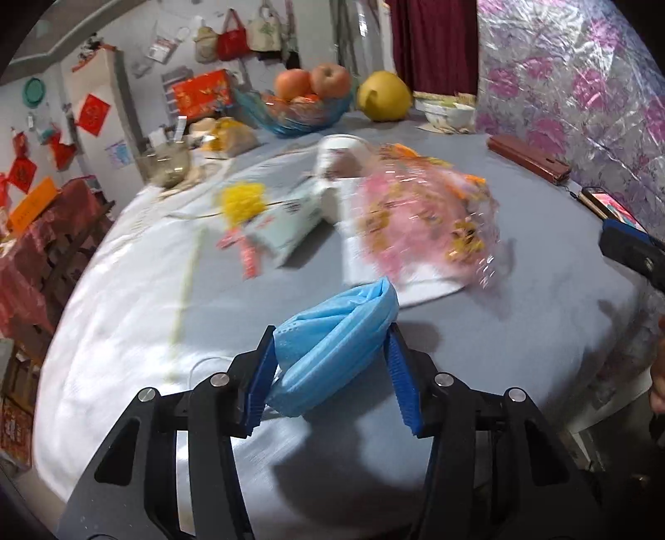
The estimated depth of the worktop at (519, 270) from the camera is 0.157 m.
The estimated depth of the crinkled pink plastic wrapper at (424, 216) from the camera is 0.145 m.
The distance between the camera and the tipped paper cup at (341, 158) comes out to 0.211 m.
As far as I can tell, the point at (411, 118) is 0.533 m from the camera.
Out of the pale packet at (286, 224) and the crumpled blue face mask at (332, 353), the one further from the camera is the pale packet.
